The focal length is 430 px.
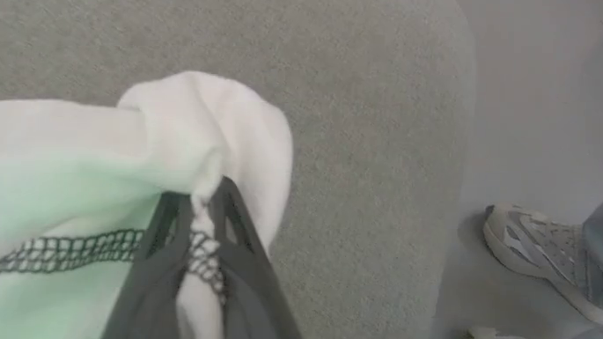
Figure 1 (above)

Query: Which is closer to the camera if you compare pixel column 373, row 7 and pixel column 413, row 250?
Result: pixel column 413, row 250
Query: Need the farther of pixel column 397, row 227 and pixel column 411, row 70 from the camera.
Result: pixel column 411, row 70
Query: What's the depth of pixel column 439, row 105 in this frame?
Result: 0.282 m
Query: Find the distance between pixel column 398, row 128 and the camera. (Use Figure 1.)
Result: 0.257 m
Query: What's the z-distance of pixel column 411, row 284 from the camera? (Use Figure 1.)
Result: 0.214 m
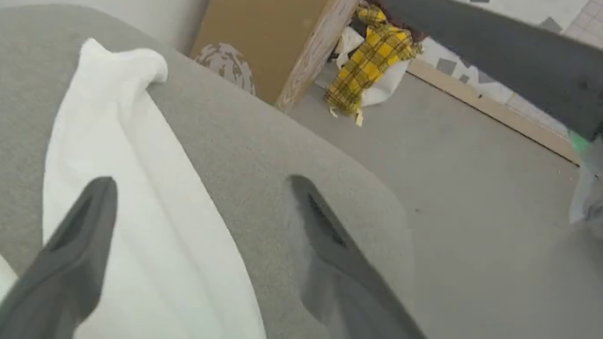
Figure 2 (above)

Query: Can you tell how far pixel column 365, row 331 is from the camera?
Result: 0.072 m
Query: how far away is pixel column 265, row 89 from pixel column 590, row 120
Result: 0.872 m
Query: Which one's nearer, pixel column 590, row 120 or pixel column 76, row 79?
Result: pixel column 590, row 120
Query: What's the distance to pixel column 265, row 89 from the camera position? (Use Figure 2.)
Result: 0.991 m
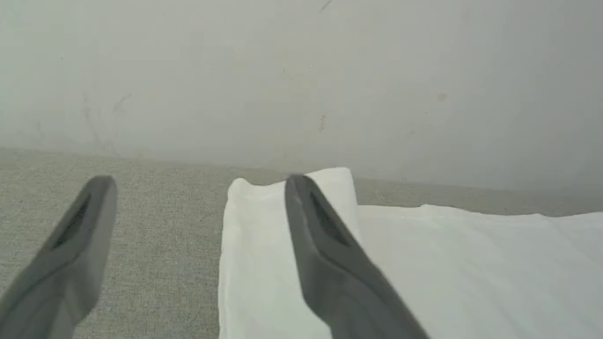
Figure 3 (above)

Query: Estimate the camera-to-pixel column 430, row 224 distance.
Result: 0.343 m
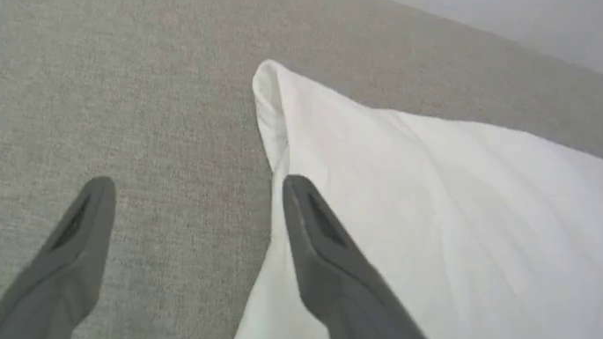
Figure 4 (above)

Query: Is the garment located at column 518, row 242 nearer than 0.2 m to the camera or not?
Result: no
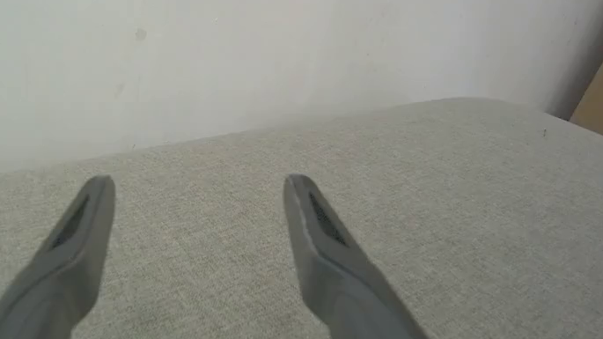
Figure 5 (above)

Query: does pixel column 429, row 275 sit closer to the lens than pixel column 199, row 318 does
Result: no
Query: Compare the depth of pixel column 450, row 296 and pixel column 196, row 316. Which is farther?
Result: pixel column 450, row 296
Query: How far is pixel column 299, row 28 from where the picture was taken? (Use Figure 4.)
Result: 0.311 m
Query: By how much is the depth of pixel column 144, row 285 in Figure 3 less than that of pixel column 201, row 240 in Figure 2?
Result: 0.046 m
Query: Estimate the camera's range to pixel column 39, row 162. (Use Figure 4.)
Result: 0.167 m
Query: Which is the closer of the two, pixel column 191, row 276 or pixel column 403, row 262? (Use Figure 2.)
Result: pixel column 191, row 276
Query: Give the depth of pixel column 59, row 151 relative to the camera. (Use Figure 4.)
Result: 0.173 m
